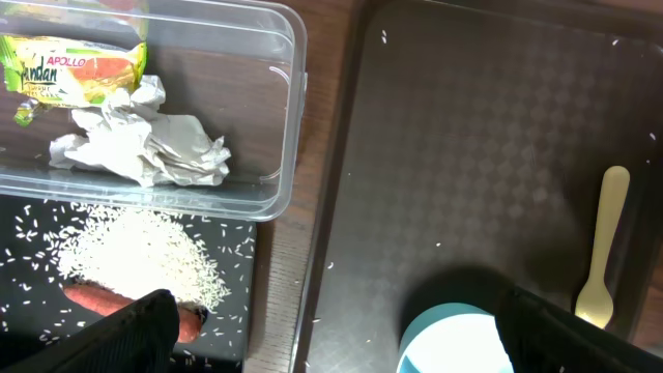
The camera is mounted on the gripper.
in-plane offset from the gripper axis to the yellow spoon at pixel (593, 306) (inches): right by 9 and down by 6
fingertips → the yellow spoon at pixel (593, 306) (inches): 13
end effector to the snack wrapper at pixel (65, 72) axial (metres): 0.22
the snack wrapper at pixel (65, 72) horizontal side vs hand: left
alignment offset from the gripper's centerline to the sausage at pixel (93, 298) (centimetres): left by 22 and down by 16
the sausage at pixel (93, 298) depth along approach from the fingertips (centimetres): 16
